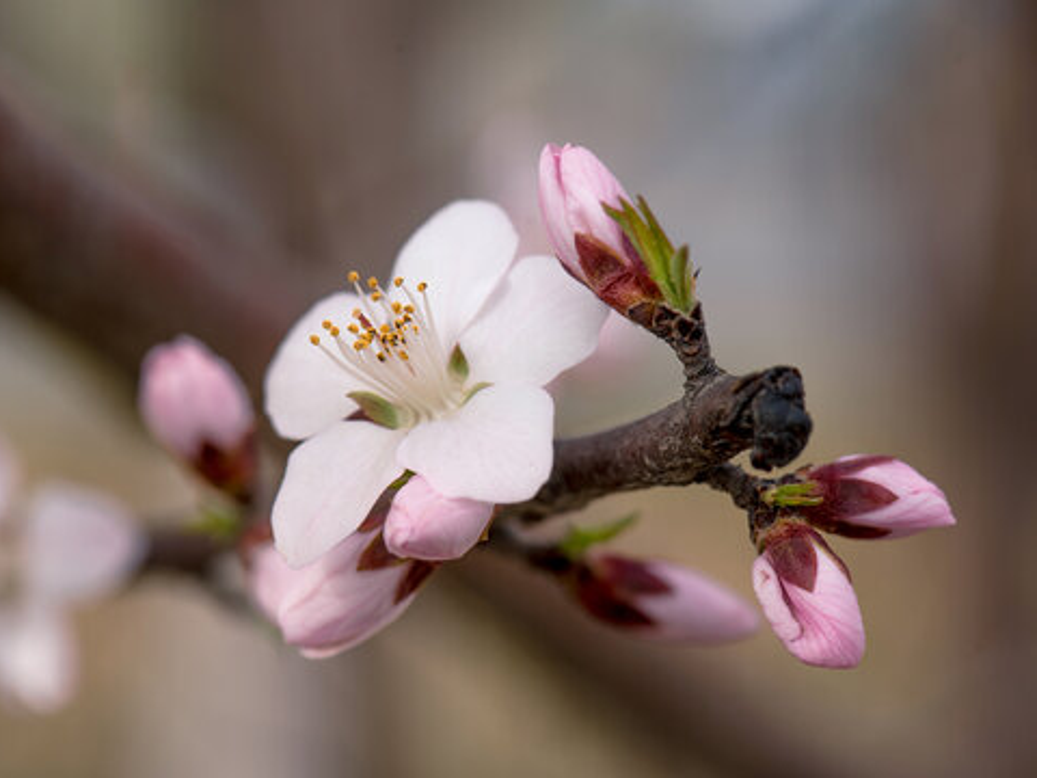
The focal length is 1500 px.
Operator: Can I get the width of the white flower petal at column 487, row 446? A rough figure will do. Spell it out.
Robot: one centimetre
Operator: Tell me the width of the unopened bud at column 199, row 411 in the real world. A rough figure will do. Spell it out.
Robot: one centimetre
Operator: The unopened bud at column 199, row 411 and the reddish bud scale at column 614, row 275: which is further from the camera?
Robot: the unopened bud
